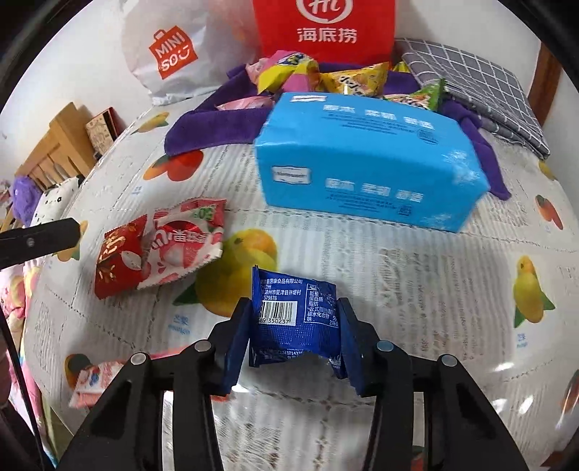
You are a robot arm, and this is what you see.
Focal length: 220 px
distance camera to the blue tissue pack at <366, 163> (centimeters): 11.6
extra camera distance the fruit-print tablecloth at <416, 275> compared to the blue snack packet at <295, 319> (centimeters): 3.4
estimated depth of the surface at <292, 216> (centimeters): 15.9
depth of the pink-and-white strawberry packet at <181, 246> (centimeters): 13.5
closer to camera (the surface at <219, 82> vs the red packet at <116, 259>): red packet at <116, 259>
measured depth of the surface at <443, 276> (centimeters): 12.6
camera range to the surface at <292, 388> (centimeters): 10.2
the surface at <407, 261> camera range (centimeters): 13.4
